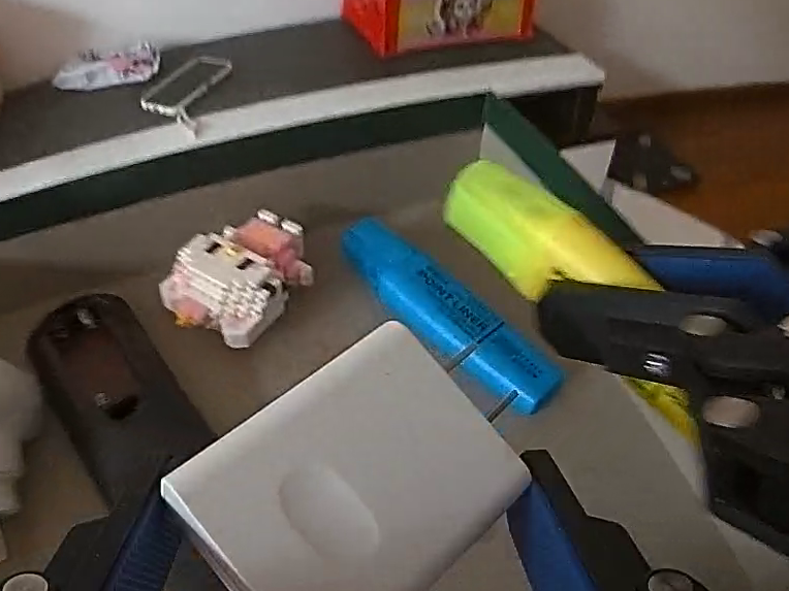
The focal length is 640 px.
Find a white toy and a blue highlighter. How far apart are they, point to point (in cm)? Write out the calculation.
White toy: at (227, 283), depth ≈ 21.3 cm
Blue highlighter: at (428, 301), depth ≈ 22.1 cm
Difference across the image ≈ 6.9 cm
Depth difference = 22.1 - 21.3 = 0.8 cm
Distance = √(difference across the image² + depth difference²) = √(6.9² + 0.8²) = 6.9 cm
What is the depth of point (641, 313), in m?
0.113
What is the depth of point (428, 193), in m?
0.270
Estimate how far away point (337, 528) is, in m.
0.085
